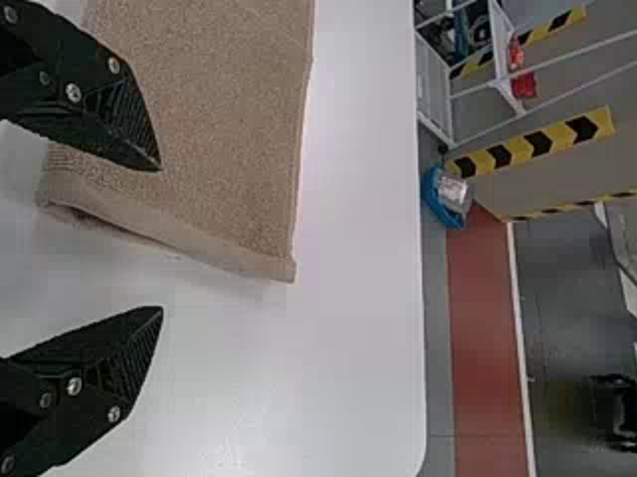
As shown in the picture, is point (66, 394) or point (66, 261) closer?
point (66, 394)

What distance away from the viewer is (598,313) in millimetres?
4453

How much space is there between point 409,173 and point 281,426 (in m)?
0.300

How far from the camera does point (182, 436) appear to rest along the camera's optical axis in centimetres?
23.8

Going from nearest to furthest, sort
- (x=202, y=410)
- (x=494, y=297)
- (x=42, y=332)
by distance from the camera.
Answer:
(x=42, y=332), (x=202, y=410), (x=494, y=297)

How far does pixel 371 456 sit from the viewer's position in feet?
1.120

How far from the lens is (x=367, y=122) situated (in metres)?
0.444

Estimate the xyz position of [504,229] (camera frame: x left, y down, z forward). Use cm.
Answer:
(-129.9, -6.3, 300.9)

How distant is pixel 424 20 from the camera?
253.6cm

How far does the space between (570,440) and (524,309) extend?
106.9 centimetres

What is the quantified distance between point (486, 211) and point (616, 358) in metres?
3.109

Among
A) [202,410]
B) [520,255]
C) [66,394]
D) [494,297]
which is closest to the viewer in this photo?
[66,394]

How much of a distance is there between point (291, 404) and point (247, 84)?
0.230 meters

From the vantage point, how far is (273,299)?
0.309m

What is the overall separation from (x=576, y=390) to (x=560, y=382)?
0.377 metres

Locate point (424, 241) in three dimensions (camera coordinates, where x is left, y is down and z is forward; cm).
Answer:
(-52.3, 1.4, 212.4)

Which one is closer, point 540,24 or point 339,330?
point 339,330

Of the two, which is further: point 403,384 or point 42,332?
point 403,384

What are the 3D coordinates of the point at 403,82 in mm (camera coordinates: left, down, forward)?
(-101, -187, 515)

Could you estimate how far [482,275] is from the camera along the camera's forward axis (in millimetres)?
2600

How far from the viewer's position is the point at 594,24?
6.706 feet

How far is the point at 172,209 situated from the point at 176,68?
0.095 metres

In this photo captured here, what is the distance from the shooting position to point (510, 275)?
9.585 ft
